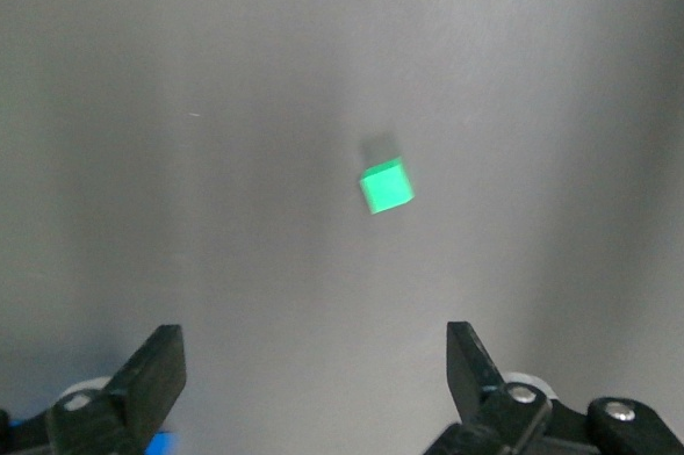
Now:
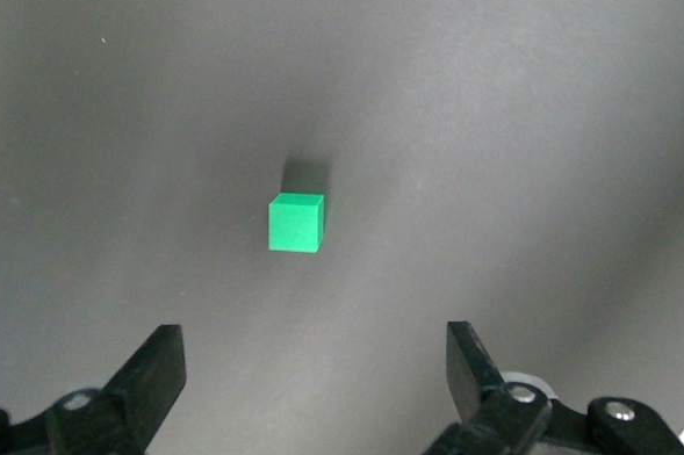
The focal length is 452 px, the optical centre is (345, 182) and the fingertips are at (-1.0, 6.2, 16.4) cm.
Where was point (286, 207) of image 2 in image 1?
[376, 175]
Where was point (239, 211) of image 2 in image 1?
[339, 195]
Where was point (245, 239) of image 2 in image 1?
[351, 213]
